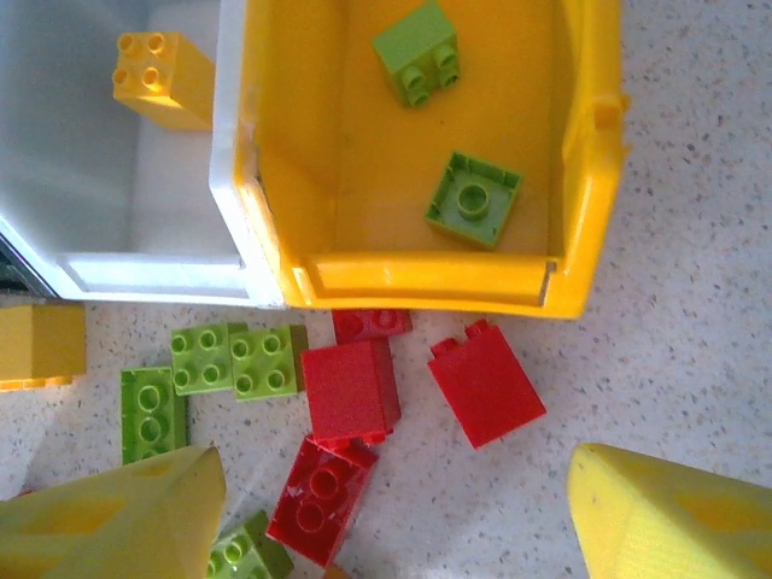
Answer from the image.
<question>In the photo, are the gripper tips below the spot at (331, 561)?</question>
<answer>no</answer>
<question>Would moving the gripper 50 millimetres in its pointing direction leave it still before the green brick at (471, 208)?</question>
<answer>yes</answer>
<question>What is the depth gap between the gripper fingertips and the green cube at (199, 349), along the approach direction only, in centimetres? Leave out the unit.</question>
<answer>12.0</answer>
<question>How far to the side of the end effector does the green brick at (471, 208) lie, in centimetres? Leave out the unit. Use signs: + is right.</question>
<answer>3.3</answer>
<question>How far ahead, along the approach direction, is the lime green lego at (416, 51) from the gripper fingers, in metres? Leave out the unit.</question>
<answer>0.150</answer>
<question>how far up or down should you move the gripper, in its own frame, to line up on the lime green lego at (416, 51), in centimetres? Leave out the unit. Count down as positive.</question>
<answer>-7.6</answer>
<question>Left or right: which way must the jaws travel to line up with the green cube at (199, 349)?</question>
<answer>left</answer>
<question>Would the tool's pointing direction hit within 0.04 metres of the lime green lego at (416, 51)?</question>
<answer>no</answer>
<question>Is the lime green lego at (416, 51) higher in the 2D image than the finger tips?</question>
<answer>yes</answer>
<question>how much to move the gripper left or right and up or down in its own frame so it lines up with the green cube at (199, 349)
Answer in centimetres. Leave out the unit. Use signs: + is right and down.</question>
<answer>[-9.1, 5.0]</answer>
